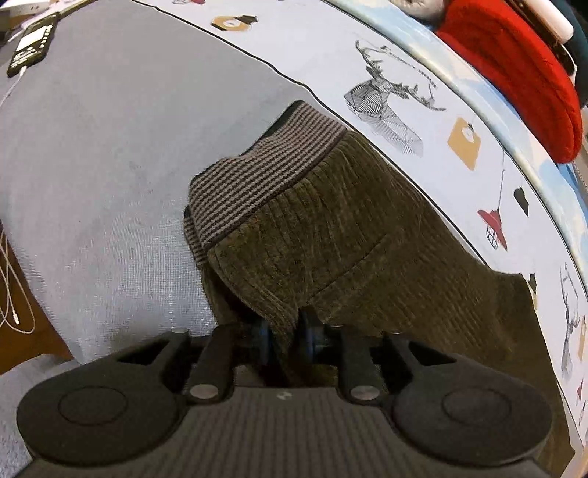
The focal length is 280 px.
- Distance, the grey bed sheet @ <110, 147> to the striped grey-brown waistband @ <265, 173>? Measure in meters.
- 0.159 m
- is the striped grey-brown waistband @ <265, 173> behind the grey bed sheet @ <110, 147> depth-wise
- no
- Depth reading at the spot at <139, 33>? Measure in meters.
- 0.254 m
- Calculate the distance from the spot at <431, 101> to the spot at <447, 253>. Measure in meters.
- 0.294 m
- the camera and the spot at <175, 89> more than 0.12 m apart?
- yes
- Compute the norm of the vector from the spot at <396, 149> to the spot at <486, 128>. Measure in meters.
- 0.316 m
- Where along the depth axis is the spot at <431, 101>, counting from the camera? Measure in meters.
- 0.357 m
- Need to know the nearer one: the spot at <447, 253> or the spot at <486, 128>.
- the spot at <447, 253>
